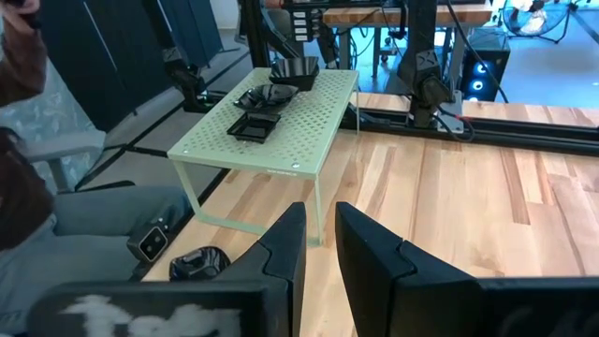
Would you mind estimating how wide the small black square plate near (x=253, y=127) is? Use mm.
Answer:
Edge to edge, the small black square plate near (x=253, y=127) spans 64 mm.
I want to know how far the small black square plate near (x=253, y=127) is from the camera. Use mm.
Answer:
The camera's distance to the small black square plate near (x=253, y=127) comes out to 450 mm.
